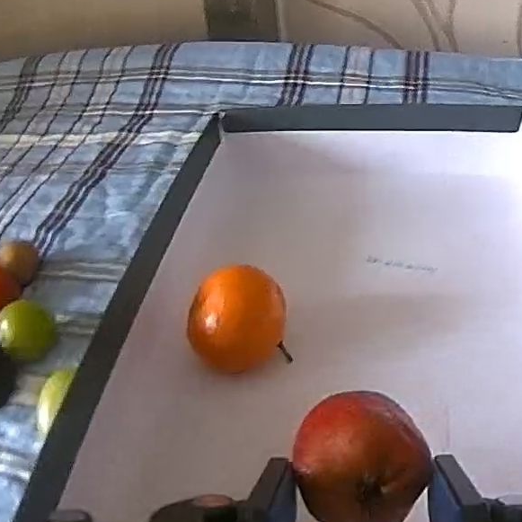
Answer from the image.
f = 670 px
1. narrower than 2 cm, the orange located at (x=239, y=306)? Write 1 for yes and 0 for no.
0
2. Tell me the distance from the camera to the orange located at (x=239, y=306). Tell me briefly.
About 23 cm.
